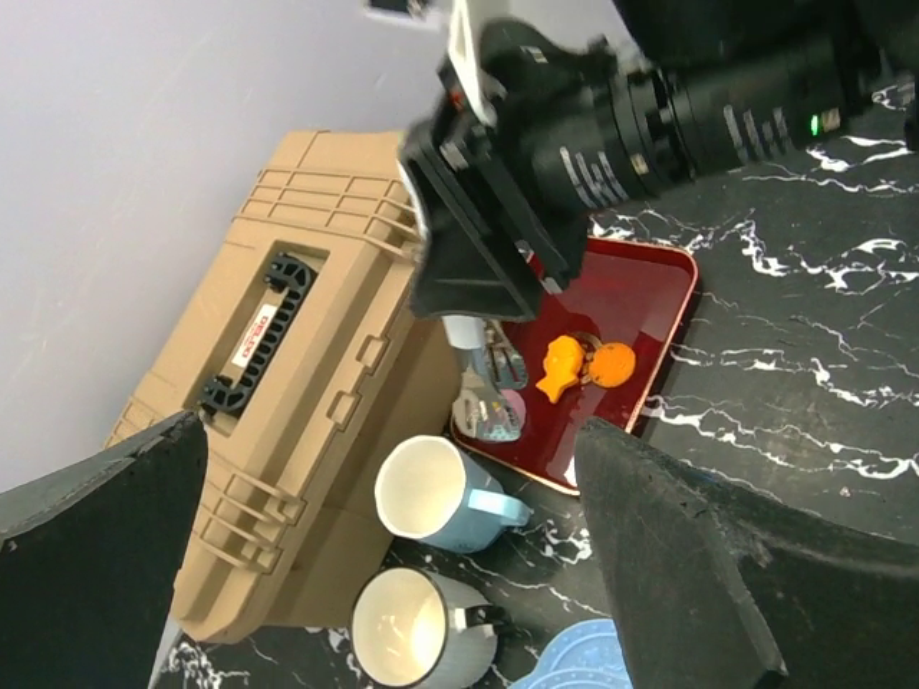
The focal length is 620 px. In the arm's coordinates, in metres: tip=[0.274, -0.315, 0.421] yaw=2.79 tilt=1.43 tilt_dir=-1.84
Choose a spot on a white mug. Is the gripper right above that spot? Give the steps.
White mug: pixel (424, 623)
Where the gripper would land: (688, 617)
Error right in the image ≈ -0.170 m
Error up in the image ≈ -0.002 m
Image right, in the arm's axes = (cos(yaw), sin(yaw)) = (cos(2.79), sin(2.79)) = (-0.939, 0.344)
Image up, in the arm's axes = (-sin(yaw), cos(yaw)) = (-0.344, -0.939)
Move = error right · image right + error up · image up = -0.170 · (-0.939, 0.344) + (-0.002) · (-0.344, -0.939) = (0.160, -0.057) m
New position = tip + move = (0.274, -0.315) + (0.160, -0.057) = (0.434, -0.372) m
Length of the move = √(0.160² + (-0.057)²) = 0.170 m
Lined up (within 0.02 m)? 0.170 ≥ 0.02, so no
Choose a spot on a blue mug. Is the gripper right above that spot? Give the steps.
Blue mug: pixel (445, 505)
Where the gripper would land: (688, 617)
Error right in the image ≈ -0.140 m
Error up in the image ≈ 0.079 m
Image right, in the arm's axes = (cos(yaw), sin(yaw)) = (cos(2.79), sin(2.79)) = (-0.939, 0.344)
Image up, in the arm's axes = (-sin(yaw), cos(yaw)) = (-0.344, -0.939)
Move = error right · image right + error up · image up = -0.140 · (-0.939, 0.344) + 0.079 · (-0.344, -0.939) = (0.104, -0.122) m
New position = tip + move = (0.274, -0.315) + (0.104, -0.122) = (0.378, -0.437) m
Length of the move = √(0.104² + (-0.122)²) = 0.160 m
Lined up (within 0.02 m)? 0.160 ≥ 0.02, so no
